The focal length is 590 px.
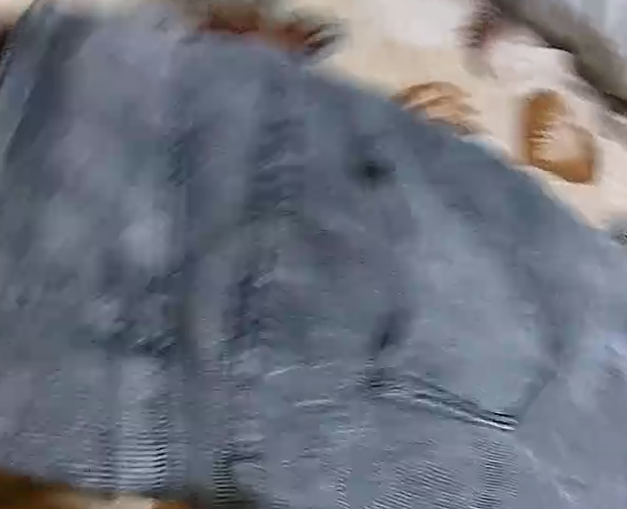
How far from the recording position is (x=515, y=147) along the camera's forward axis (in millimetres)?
437

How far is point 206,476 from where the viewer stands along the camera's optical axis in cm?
17.0

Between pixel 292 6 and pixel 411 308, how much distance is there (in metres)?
0.23

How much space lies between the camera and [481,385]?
0.746 feet

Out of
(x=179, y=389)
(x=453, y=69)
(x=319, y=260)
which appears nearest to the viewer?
(x=179, y=389)

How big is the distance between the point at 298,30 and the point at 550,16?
35.0 centimetres

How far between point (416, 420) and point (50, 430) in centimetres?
13.0

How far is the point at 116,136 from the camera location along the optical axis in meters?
0.18

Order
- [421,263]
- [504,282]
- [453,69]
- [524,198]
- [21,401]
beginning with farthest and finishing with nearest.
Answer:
[453,69]
[524,198]
[504,282]
[421,263]
[21,401]

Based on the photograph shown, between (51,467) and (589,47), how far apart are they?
64.1cm

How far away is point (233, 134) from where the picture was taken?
0.669 feet

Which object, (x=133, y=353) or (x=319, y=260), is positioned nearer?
(x=133, y=353)

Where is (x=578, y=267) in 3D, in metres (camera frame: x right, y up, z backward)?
(0.142, -0.002, -0.295)

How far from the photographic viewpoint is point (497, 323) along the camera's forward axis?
0.24 metres

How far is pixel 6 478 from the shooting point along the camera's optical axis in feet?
0.48

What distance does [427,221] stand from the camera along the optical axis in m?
0.24

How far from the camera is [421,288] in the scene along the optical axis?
0.704 feet

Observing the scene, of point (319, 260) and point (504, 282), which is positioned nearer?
point (319, 260)

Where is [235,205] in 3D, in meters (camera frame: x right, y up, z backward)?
(-0.025, 0.017, -0.191)

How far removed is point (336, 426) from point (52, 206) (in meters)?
0.12

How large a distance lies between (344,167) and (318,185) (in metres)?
0.02

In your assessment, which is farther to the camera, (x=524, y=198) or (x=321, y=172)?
(x=524, y=198)

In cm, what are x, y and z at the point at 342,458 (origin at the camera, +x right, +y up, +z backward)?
(1.0, -6.9, -19.2)
